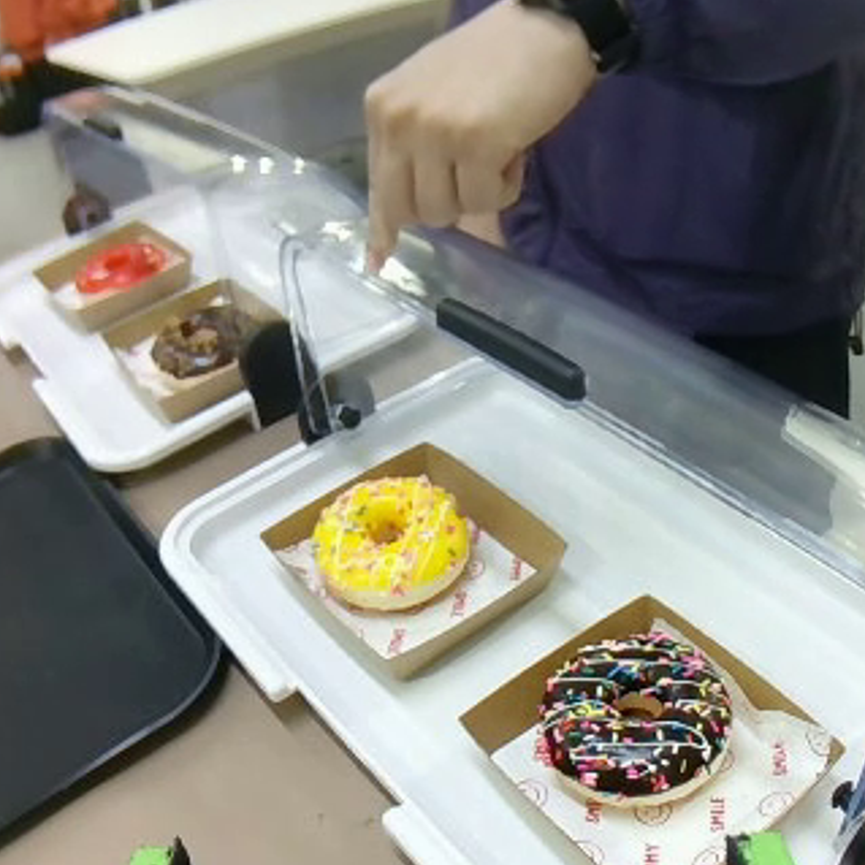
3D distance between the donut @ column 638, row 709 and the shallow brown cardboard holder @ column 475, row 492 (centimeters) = 20.2
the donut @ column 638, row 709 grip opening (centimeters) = 9.1
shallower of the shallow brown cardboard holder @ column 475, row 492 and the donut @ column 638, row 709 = donut
